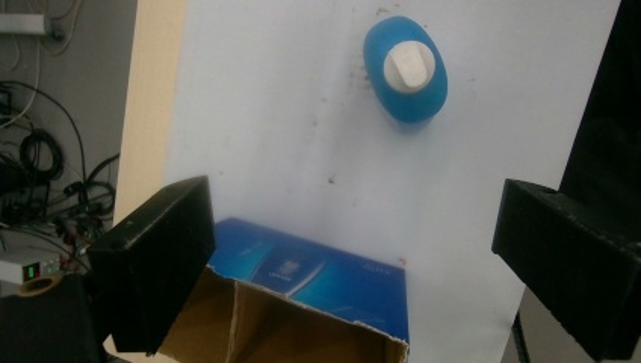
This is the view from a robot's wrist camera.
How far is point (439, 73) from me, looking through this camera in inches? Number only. 8.7
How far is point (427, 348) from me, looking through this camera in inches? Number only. 16.7
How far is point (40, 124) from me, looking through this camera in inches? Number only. 57.5
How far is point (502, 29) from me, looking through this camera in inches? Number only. 14.3
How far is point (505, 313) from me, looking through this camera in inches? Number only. 15.7
